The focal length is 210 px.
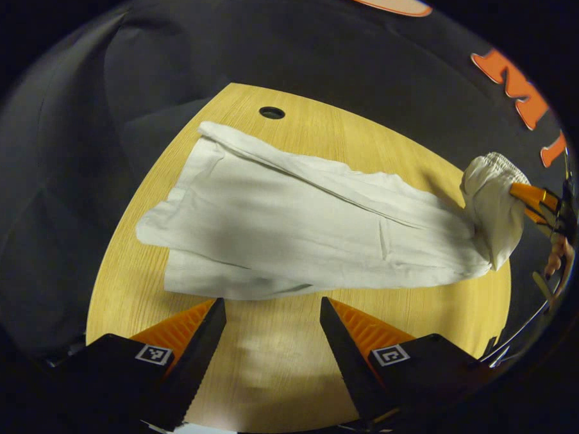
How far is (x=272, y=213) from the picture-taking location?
0.949 feet

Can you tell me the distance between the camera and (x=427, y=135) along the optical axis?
455 mm

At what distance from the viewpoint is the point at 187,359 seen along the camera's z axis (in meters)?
0.062

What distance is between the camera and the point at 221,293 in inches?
8.33

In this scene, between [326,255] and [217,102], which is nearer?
[326,255]

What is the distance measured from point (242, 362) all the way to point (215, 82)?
2.149ft

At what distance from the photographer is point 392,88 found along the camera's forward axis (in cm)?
34.7

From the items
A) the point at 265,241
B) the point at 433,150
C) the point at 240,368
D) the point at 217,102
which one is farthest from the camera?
the point at 433,150

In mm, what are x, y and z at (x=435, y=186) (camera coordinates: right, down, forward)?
(409, -96, 463)

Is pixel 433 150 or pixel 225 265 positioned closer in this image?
pixel 225 265

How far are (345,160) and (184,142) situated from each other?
32.2 cm

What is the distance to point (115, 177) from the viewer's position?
0.433 metres

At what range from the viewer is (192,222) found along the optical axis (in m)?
0.242

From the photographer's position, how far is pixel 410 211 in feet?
1.170

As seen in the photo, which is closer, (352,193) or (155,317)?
(155,317)

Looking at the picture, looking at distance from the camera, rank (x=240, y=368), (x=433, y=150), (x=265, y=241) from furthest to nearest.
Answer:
(x=433, y=150), (x=265, y=241), (x=240, y=368)

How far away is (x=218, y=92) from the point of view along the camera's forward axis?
17.35 inches

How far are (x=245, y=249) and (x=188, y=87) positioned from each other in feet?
1.623

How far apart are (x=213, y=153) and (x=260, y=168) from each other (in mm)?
83

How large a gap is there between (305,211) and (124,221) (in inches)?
10.54

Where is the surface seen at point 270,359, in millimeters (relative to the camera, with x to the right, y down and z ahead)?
(-17, 190, 186)

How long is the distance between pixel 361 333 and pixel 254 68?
568 mm

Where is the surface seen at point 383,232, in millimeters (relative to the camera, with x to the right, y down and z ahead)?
(159, 29, 321)
